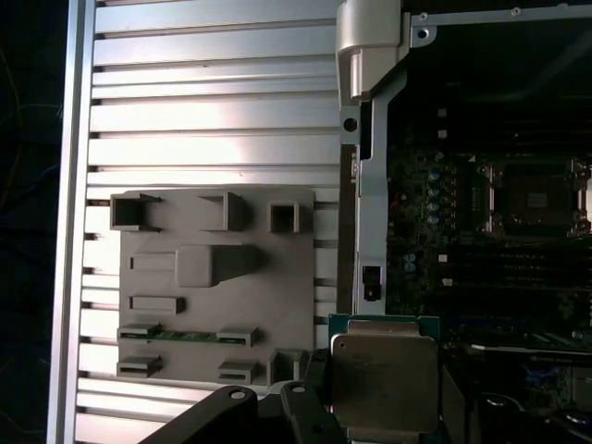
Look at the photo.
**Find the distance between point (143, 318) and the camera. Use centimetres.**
40.1

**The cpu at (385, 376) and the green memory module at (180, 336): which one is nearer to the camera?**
cpu

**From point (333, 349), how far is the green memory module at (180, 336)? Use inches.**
10.9

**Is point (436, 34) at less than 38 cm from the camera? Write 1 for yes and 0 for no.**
1

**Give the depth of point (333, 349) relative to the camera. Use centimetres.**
15.0

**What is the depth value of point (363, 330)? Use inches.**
6.1

